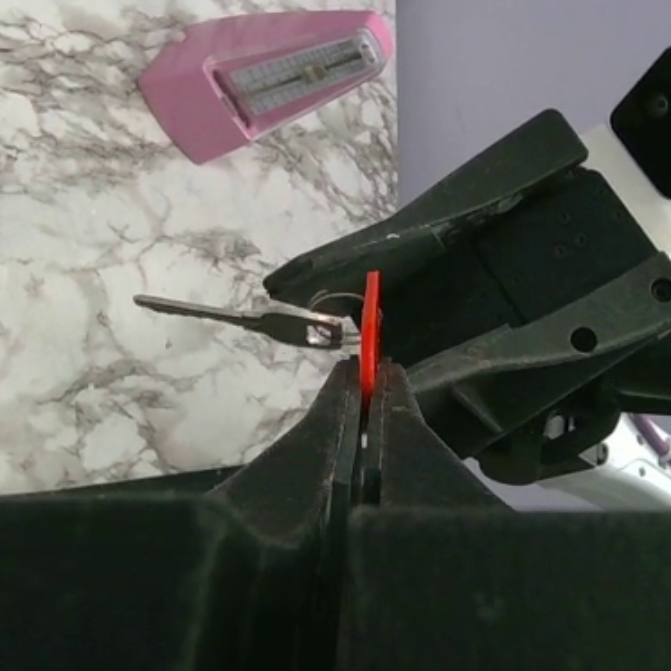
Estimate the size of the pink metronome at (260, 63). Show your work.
Actual size: about 20.0 cm
Opposite edges: (155, 116), (366, 10)
Size in the image = sqrt((366 - 155)^2 + (116 - 10)^2) = 236 px
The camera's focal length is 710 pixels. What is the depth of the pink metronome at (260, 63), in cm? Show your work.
Distance = focal length * actual size / size in the image = 710 * 20.0 / 236 = 60.2 cm
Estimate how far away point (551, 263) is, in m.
0.236
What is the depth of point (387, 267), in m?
0.215
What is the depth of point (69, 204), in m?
0.519
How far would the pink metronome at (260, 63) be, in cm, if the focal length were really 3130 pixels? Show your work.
Distance = focal length * actual size / size in the image = 3130 * 20.0 / 236 = 265.3 cm
